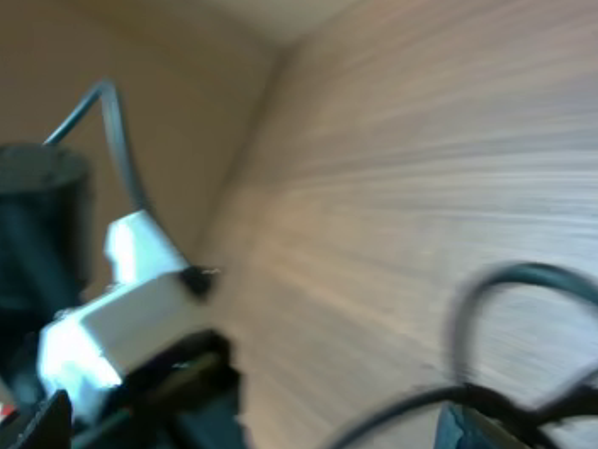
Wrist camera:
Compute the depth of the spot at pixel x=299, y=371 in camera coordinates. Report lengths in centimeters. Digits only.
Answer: 51
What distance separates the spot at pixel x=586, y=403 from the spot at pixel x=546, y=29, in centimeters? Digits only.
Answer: 26
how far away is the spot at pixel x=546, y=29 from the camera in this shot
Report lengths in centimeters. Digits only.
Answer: 40
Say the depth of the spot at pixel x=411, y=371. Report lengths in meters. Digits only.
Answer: 0.38
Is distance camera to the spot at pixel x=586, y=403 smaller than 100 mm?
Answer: no
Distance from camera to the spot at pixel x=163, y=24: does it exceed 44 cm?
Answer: yes
